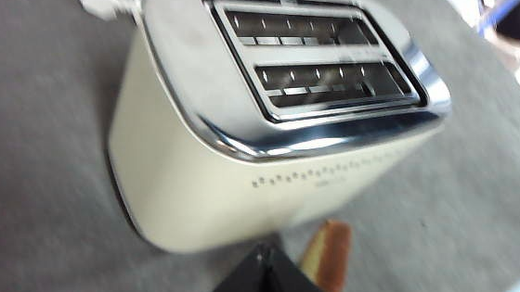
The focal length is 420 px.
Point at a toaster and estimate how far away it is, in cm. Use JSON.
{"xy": [204, 162], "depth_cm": 24.8}
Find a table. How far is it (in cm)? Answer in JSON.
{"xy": [37, 228], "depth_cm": 34.0}
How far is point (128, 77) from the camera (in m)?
0.309
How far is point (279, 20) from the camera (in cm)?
33.6
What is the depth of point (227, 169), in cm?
24.8
